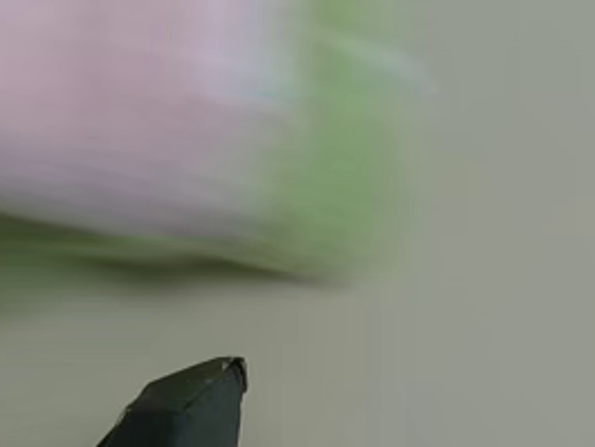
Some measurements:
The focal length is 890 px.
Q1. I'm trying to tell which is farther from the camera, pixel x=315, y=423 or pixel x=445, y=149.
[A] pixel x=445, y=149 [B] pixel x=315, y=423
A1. A

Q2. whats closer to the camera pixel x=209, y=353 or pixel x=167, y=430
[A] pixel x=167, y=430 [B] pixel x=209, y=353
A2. A

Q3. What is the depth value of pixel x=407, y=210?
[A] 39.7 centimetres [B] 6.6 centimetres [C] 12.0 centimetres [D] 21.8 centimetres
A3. D

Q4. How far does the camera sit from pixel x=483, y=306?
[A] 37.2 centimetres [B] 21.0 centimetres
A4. B

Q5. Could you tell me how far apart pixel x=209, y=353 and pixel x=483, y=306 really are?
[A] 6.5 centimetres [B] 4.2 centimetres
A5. A

